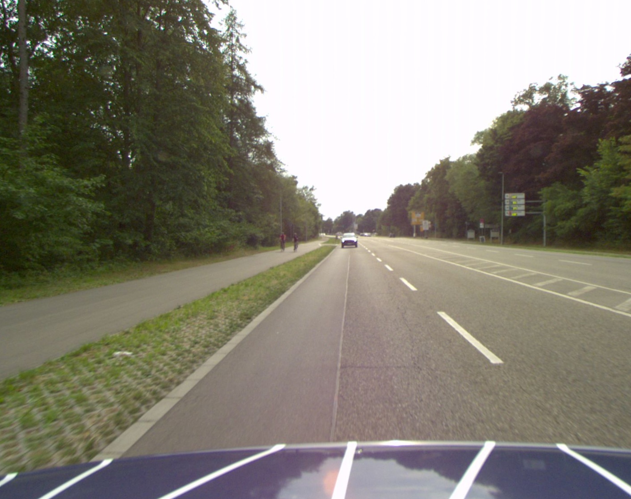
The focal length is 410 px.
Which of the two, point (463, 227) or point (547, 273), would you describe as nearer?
point (547, 273)

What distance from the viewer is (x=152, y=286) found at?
1380cm

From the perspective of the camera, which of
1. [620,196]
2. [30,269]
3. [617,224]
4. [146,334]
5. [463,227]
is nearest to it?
[146,334]

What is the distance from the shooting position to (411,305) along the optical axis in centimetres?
890

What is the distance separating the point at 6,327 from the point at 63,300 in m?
3.24

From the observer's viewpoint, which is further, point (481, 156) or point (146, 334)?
point (481, 156)

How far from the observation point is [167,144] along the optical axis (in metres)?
19.6

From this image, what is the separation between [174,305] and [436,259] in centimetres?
1613

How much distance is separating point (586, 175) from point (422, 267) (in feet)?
85.5

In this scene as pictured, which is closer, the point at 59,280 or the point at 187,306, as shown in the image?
the point at 187,306

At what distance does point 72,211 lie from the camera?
40.6 feet

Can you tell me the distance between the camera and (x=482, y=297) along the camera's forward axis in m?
9.51

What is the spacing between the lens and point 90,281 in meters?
14.5

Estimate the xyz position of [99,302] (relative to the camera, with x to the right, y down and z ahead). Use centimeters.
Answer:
(-529, 130, 1073)

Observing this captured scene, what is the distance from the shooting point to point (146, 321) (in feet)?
27.4

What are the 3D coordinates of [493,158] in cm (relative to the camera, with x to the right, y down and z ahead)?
(2177, -1095, 4722)

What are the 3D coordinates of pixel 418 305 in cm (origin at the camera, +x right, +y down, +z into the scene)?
(230, 122, 881)

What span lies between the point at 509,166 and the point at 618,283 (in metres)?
37.0

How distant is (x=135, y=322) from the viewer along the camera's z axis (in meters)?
8.33

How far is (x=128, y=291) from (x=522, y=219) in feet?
144

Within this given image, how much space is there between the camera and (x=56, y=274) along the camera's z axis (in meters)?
14.2

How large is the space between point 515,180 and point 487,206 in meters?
14.8

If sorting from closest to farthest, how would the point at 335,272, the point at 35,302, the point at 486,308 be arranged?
the point at 486,308 < the point at 35,302 < the point at 335,272
